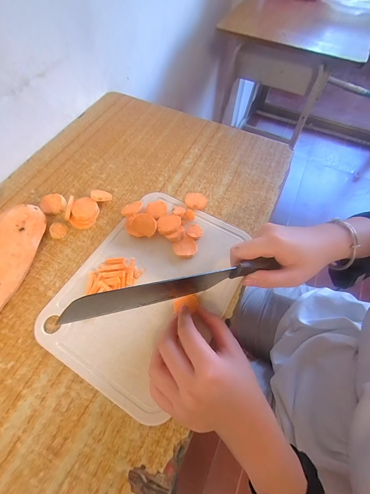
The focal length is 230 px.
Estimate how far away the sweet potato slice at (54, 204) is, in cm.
31.3
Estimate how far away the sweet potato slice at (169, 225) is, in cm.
29.9
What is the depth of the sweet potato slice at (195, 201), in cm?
32.9
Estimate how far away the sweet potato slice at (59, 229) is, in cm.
29.6
